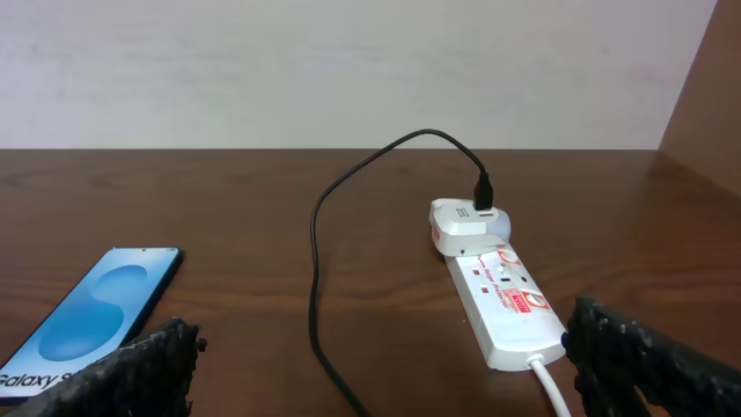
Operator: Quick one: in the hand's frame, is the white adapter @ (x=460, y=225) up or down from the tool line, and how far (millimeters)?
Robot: down by 82
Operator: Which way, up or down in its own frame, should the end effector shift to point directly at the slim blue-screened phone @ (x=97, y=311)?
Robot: down
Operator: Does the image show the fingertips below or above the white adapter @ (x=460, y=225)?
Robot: Below.
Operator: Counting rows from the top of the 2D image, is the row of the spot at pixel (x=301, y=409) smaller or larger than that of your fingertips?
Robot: Larger.
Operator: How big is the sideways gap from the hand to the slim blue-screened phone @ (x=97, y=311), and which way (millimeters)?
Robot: left by 217
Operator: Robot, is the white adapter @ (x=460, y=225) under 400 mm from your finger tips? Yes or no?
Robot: Yes.
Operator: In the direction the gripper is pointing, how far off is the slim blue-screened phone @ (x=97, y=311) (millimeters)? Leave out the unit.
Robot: 164
